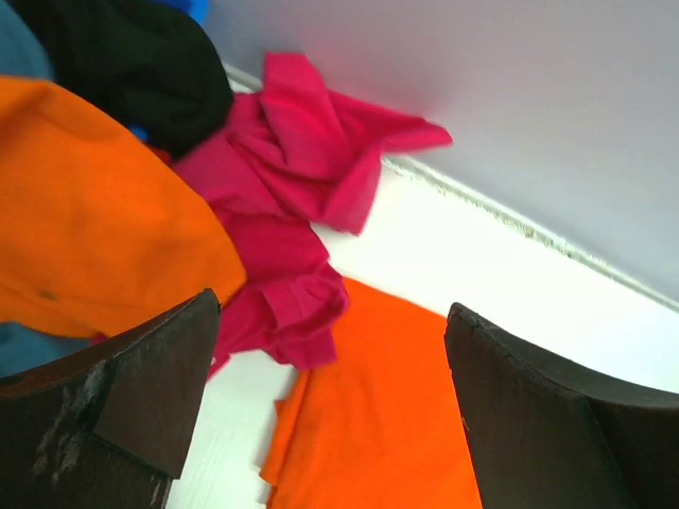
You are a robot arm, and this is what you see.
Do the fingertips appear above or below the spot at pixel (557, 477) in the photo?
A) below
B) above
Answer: B)
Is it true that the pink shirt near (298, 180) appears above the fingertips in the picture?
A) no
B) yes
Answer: B)
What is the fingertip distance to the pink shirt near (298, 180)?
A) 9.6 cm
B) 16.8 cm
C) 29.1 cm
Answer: B)
